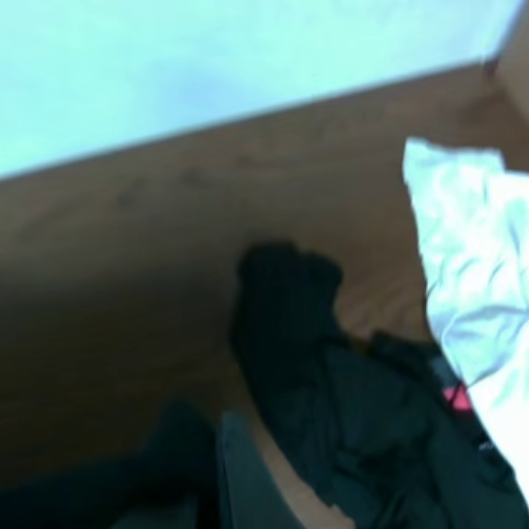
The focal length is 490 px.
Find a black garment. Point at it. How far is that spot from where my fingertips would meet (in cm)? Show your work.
Where the fingertips would meet: pixel (209, 450), depth ≈ 9.5 cm
Black garment: pixel (398, 461), depth ≈ 43.4 cm
Ahead = object depth - fingertip depth = 43.4 - 9.5 = 33.9 cm
Right of the fingertips ≈ 16.7 cm
Down from the fingertips ≈ 13.6 cm
Total distance = sqrt(ahead^2 + right^2 + down^2) = sqrt(33.9^2 + 16.7^2 + 13.6^2) = 40.2 cm
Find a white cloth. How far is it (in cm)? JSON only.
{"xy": [525, 266], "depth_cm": 52.9}
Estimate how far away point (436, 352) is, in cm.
50.3
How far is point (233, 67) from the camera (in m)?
0.615
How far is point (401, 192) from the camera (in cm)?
61.3
